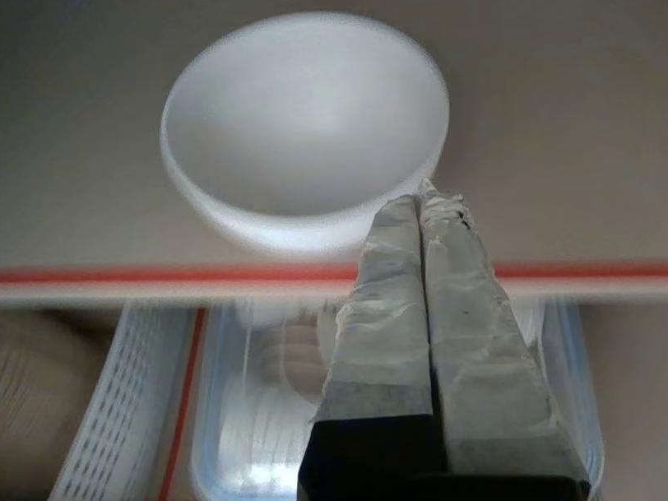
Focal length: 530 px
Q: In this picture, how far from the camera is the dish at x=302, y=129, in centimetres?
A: 28.0
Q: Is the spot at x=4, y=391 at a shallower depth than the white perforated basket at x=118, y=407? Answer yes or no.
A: Yes.
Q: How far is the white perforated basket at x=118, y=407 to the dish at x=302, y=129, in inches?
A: 13.6
